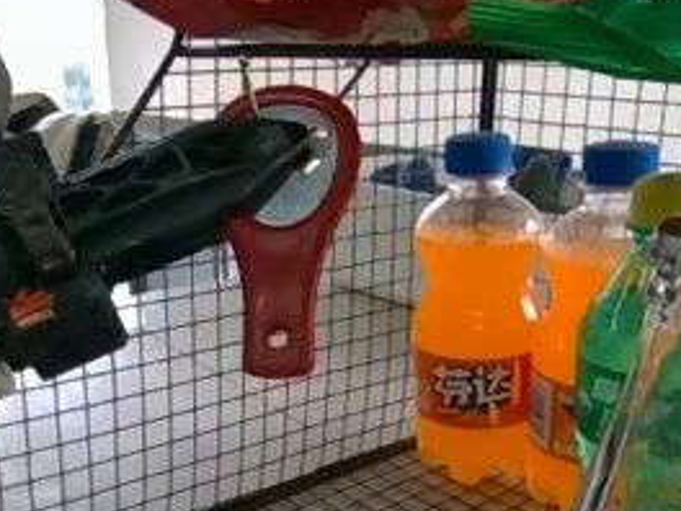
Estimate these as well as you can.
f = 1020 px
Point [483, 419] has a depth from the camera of 44.9 cm.
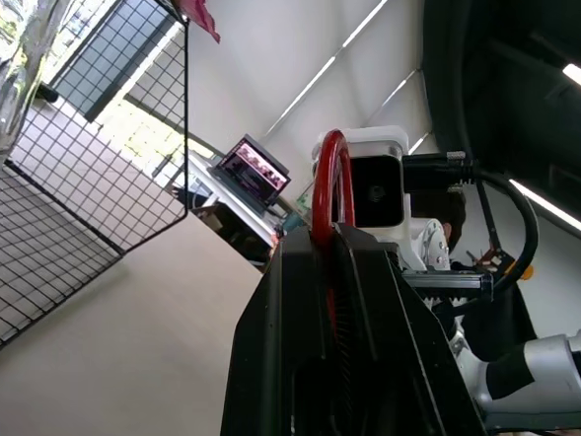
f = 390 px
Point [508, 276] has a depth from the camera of 19.1 cm.
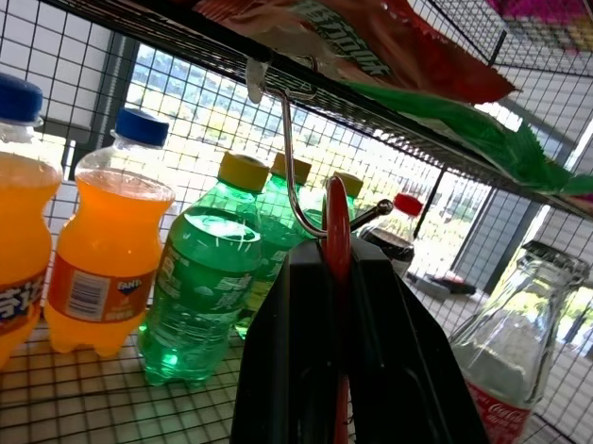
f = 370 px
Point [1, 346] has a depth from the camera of 19.8 cm.
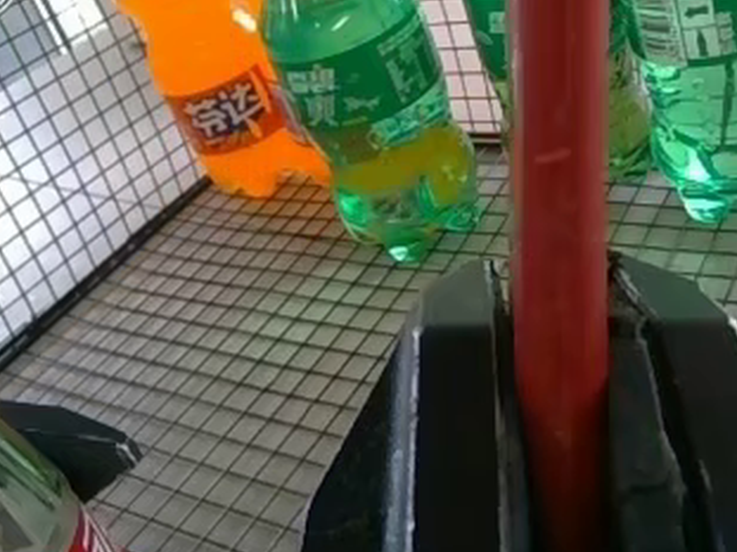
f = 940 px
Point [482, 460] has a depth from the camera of 6.4 cm.
